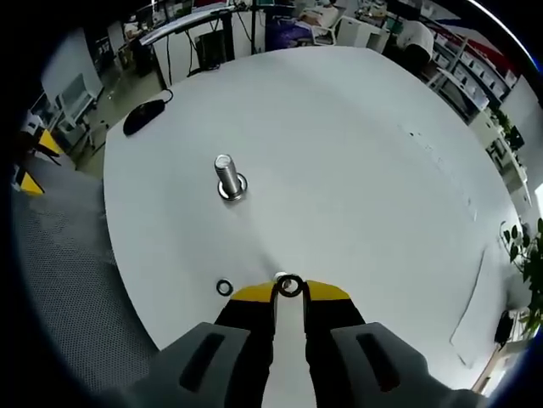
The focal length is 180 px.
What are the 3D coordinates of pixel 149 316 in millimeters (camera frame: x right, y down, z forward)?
(-171, 144, 144)

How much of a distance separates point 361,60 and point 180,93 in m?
0.630

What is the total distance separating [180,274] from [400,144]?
1.353 ft

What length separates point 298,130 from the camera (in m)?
0.268

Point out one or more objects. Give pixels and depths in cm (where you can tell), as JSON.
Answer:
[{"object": "round white table", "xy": [356, 161], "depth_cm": 25.1}, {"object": "small dark metal ring washer", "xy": [289, 286]}]

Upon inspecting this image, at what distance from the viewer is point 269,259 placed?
189 mm

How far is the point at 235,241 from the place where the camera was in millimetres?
195

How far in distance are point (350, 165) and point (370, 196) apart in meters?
0.055

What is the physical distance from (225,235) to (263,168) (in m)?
0.100

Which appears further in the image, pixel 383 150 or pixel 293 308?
pixel 383 150

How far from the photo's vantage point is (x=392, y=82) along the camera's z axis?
41.9 cm

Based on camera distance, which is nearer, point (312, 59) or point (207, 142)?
point (207, 142)

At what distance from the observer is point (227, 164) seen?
15.7 cm

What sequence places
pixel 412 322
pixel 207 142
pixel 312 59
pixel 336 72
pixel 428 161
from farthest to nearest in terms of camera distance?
pixel 312 59 → pixel 336 72 → pixel 428 161 → pixel 207 142 → pixel 412 322

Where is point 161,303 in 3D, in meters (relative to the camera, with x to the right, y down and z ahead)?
(-0.149, 0.122, 0.155)

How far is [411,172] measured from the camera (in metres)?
0.255

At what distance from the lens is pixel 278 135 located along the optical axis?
0.857 feet

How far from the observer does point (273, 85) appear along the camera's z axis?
32.4cm
